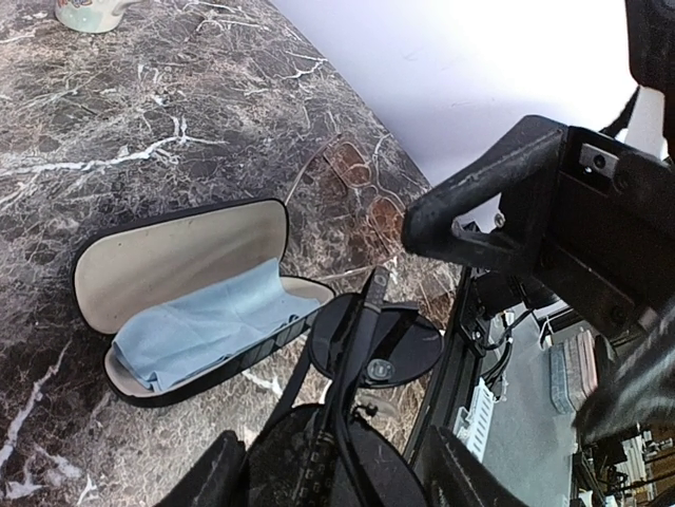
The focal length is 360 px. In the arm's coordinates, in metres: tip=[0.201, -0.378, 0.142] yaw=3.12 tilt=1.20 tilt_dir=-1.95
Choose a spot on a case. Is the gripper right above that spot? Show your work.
Case: at (139, 264)
Spot straight below the gripper: (337, 447)
Gap right in the picture ~ -0.054 m
Gap up in the picture ~ 0.093 m
Picture right, in the arm's axes = (cos(yaw), sin(yaw)) = (cos(3.12), sin(3.12)) = (-1.000, 0.022)
Picture up, in the arm's axes = (-sin(yaw), cos(yaw)) = (-0.022, -1.000)
Move = gap right * picture right + gap up * picture up = -0.054 * (-1.000, 0.022) + 0.093 * (-0.022, -1.000) = (0.052, -0.094) m
New position = tip + move = (0.201, -0.378) + (0.052, -0.094) = (0.253, -0.472) m
Distance to move = sqrt(0.052**2 + (-0.094)**2) = 0.107 m
Lined up (within 0.02 m)? 0.107 >= 0.02, so no
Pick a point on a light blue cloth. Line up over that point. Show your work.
Light blue cloth: at (176, 338)
Spot straight below the gripper: (337, 447)
Gap right in the picture ~ -0.022 m
Gap up in the picture ~ 0.061 m
Picture right, in the arm's axes = (cos(yaw), sin(yaw)) = (cos(3.12), sin(3.12)) = (-1.000, 0.022)
Picture up, in the arm's axes = (-sin(yaw), cos(yaw)) = (-0.022, -1.000)
Move = gap right * picture right + gap up * picture up = -0.022 * (-1.000, 0.022) + 0.061 * (-0.022, -1.000) = (0.021, -0.061) m
New position = tip + move = (0.201, -0.378) + (0.021, -0.061) = (0.222, -0.439) m
Distance to move = sqrt(0.021**2 + (-0.061)**2) = 0.065 m
Lined up before the move (within 0.02 m)? 0.065 >= 0.02, so no
